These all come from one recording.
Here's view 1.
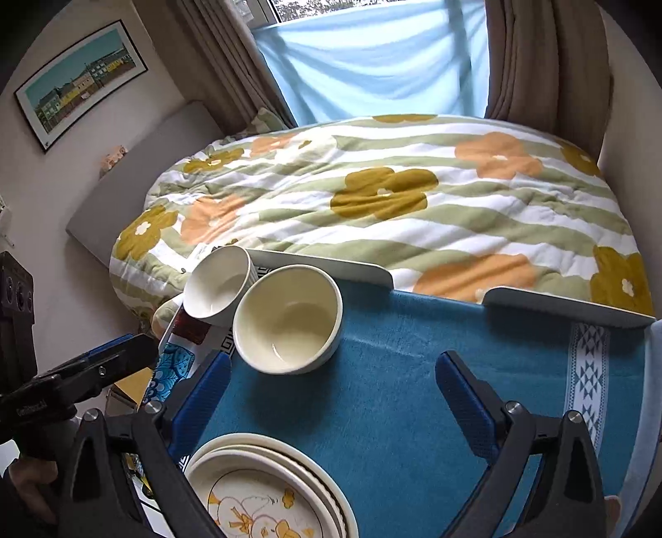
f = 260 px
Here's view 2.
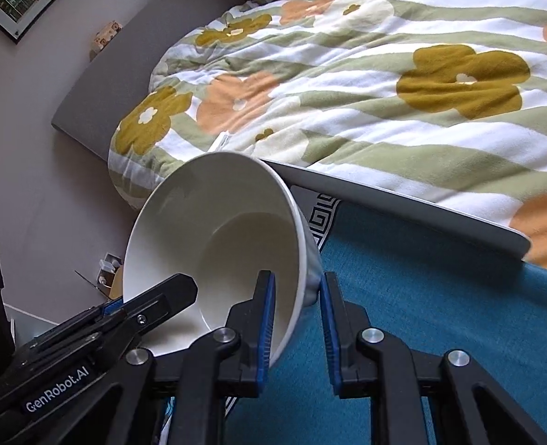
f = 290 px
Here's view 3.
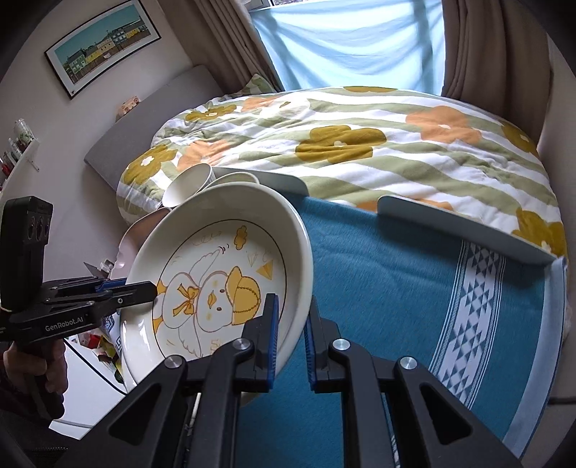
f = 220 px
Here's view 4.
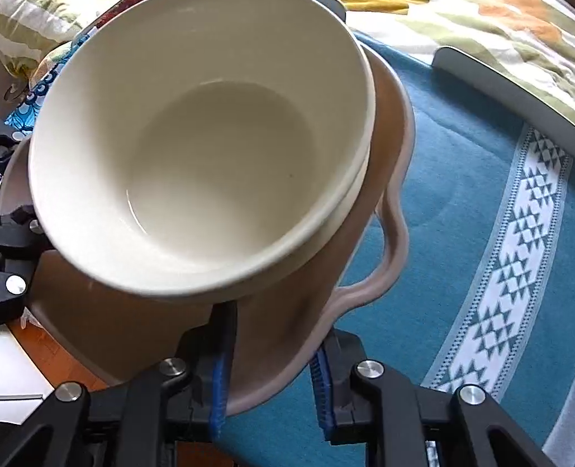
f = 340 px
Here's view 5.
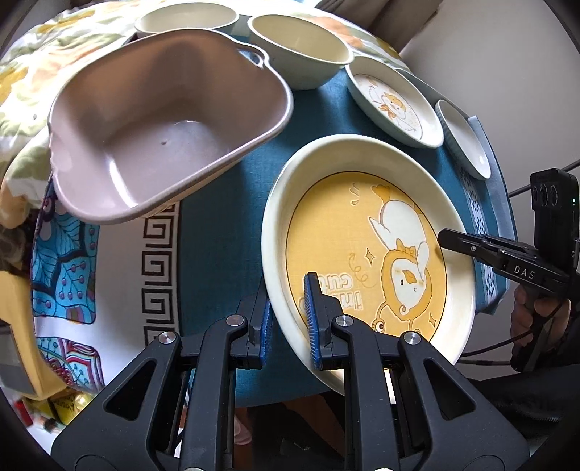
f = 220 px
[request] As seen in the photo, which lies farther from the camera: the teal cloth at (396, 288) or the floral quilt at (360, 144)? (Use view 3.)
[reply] the floral quilt
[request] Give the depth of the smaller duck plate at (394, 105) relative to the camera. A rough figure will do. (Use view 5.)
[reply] 29 centimetres
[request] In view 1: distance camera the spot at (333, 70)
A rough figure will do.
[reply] 97 centimetres
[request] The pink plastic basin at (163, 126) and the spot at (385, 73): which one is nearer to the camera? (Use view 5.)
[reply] the pink plastic basin at (163, 126)
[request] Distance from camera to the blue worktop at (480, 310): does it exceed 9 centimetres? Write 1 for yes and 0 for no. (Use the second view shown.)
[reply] 1
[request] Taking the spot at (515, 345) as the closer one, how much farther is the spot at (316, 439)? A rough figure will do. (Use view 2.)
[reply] 5 centimetres
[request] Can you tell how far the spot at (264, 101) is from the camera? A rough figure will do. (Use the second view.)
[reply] 70 centimetres
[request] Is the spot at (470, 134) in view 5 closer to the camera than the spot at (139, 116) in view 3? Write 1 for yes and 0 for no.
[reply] 1
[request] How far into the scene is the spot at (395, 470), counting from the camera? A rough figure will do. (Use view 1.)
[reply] 18 centimetres
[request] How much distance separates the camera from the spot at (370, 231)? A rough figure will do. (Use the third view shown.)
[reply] 25 centimetres
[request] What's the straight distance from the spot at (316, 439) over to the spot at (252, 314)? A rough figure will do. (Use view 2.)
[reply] 17 centimetres
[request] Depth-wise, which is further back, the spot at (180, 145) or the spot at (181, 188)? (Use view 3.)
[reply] the spot at (180, 145)
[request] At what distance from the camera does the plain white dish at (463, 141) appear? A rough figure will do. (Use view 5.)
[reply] 36 centimetres
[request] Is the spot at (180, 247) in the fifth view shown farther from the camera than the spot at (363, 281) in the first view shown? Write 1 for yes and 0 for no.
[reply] 0
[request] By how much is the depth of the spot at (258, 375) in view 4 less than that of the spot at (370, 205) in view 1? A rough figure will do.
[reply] 51 centimetres
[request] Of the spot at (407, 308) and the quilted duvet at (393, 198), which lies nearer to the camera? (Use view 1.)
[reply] the spot at (407, 308)
